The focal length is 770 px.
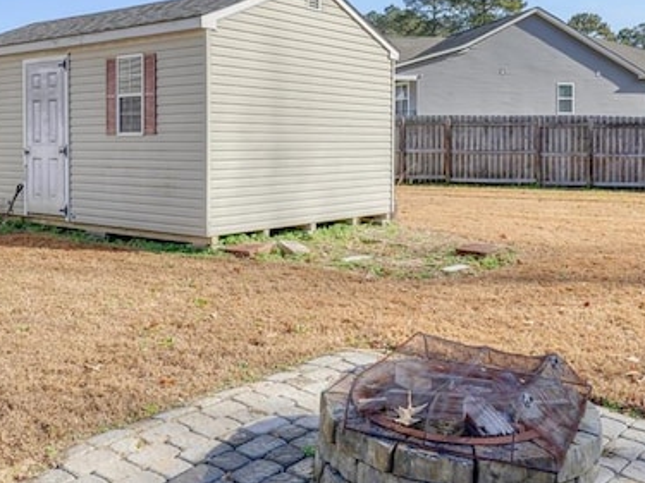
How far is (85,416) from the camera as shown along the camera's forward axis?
3741 millimetres

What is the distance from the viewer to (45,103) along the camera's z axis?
10782mm

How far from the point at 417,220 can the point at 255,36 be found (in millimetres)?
4165

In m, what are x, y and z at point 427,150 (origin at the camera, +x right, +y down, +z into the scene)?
(2.74, -2.38, 20.08)

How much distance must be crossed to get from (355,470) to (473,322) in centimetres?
305

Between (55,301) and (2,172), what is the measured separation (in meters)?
6.21

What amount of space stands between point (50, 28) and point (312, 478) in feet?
33.8

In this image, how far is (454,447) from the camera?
2.68 metres

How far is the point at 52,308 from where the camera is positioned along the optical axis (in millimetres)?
6076

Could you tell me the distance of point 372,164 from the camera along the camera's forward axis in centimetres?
1161

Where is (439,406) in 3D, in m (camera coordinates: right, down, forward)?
(0.45, 0.63, 2.94)

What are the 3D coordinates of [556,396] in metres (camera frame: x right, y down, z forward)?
(0.95, 0.63, 3.13)

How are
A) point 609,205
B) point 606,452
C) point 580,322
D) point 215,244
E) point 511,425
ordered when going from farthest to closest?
point 609,205
point 215,244
point 580,322
point 606,452
point 511,425

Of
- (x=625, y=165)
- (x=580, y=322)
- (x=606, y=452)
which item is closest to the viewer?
(x=606, y=452)

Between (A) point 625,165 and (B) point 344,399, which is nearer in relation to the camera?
(B) point 344,399

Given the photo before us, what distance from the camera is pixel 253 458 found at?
3352 millimetres

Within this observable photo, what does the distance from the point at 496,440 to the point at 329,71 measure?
334 inches

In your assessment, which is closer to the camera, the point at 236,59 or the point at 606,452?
the point at 606,452

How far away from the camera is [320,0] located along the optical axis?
1032 centimetres

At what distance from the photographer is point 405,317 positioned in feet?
19.4

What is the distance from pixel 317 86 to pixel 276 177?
1460 millimetres

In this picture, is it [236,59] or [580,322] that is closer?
[580,322]

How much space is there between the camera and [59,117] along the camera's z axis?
1060cm
